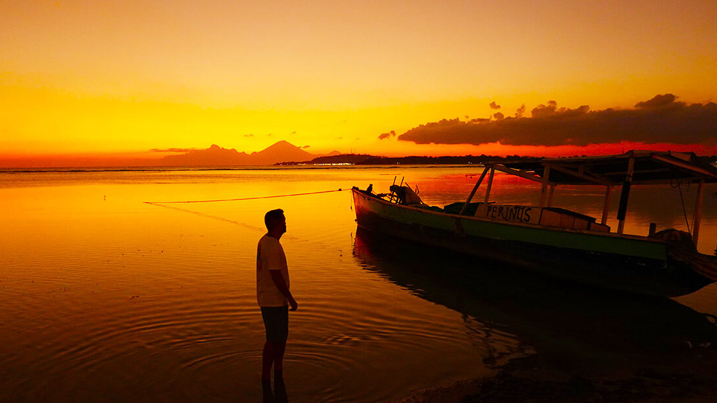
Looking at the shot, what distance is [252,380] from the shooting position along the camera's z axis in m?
6.50

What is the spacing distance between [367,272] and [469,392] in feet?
26.4

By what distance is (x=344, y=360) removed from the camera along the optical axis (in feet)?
23.6

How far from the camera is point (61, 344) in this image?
7.83m

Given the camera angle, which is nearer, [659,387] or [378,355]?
[659,387]

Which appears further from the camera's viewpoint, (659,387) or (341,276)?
(341,276)

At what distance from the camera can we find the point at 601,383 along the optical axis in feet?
20.3

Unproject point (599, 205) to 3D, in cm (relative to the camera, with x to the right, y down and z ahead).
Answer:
(1547, 23, 3090)

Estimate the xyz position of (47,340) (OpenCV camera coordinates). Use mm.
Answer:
(-5203, 2332, 8010)

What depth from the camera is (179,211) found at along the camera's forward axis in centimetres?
2905

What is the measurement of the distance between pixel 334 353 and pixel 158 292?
557 cm

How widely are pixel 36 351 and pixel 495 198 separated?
33.6 metres

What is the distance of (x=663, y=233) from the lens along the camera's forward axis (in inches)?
451

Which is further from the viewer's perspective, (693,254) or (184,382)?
(693,254)

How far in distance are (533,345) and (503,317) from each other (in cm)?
177

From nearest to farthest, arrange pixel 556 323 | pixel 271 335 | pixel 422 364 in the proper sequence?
pixel 271 335, pixel 422 364, pixel 556 323

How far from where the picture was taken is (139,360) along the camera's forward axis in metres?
7.20

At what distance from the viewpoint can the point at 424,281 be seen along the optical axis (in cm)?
1305

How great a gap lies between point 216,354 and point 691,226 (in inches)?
872

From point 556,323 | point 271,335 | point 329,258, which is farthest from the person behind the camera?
point 329,258

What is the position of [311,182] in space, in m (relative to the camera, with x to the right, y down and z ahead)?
(-7.52, -3.05, 76.10)

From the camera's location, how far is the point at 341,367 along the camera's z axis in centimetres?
696

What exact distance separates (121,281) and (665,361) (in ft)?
38.3
